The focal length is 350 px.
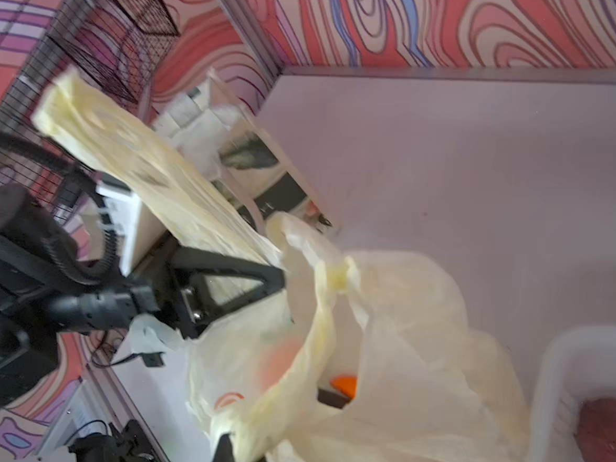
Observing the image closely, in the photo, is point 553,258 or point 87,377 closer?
point 553,258

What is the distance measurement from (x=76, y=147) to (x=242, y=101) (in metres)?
0.747

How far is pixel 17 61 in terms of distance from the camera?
0.474 metres

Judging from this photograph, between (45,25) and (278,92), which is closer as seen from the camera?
(45,25)

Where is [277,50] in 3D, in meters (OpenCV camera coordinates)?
(-0.079, -0.382, 0.818)

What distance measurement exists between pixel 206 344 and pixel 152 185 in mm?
132

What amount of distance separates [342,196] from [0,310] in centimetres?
48.2

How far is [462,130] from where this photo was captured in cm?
56.2

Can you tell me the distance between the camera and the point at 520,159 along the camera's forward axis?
50.8cm

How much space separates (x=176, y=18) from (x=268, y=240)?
0.615 meters

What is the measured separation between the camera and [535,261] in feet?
1.464

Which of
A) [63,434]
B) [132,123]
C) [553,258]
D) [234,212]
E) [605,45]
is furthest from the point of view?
[63,434]

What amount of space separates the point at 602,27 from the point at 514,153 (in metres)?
0.154

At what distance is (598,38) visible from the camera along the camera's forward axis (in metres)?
0.514

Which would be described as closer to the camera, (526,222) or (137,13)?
(526,222)

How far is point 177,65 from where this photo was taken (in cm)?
68.6

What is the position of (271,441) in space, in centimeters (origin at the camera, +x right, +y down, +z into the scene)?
(-1.0, 5.2, 8.9)

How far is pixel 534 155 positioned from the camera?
502 millimetres

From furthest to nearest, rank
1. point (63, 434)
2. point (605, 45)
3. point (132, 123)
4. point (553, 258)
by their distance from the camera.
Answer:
point (63, 434), point (605, 45), point (553, 258), point (132, 123)

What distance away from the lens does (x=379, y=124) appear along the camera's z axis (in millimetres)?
633

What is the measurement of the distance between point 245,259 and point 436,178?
383 millimetres

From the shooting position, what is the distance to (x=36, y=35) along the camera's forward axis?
48.4cm

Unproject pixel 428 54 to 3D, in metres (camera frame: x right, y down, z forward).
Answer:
(0.187, -0.269, 0.643)
